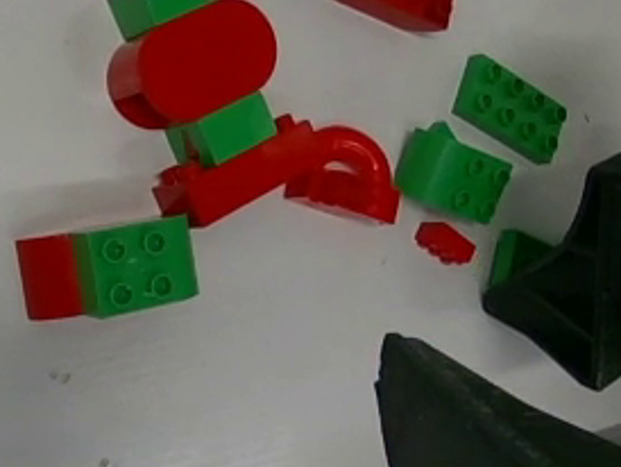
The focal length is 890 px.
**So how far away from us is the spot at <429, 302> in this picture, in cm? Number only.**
44.6

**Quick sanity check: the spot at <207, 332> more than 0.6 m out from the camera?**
nope

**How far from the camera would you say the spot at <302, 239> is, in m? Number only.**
0.404

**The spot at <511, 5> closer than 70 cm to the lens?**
yep

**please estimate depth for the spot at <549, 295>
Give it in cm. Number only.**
42.4

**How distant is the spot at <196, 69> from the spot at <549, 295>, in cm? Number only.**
19.5

